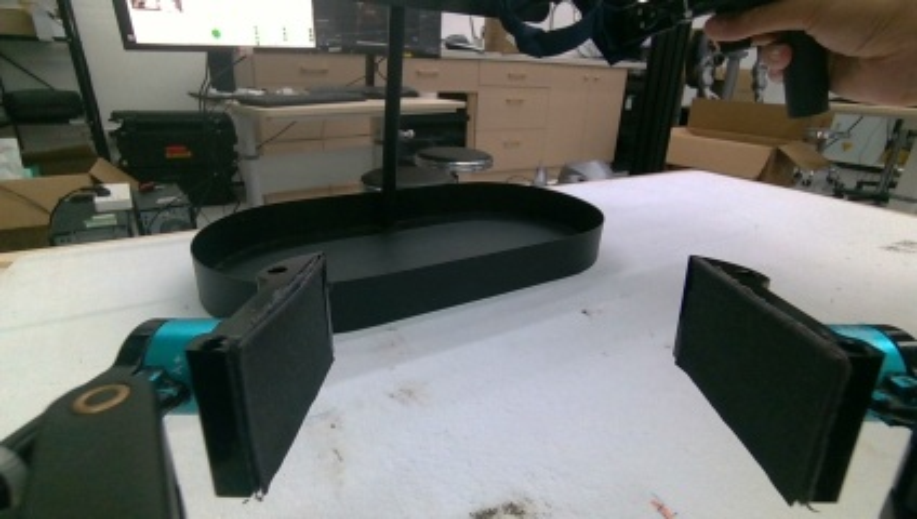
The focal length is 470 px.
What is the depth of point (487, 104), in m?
2.279
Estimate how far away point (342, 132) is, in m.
2.271
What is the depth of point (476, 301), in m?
0.296
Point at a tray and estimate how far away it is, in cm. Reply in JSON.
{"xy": [433, 247], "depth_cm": 37.6}
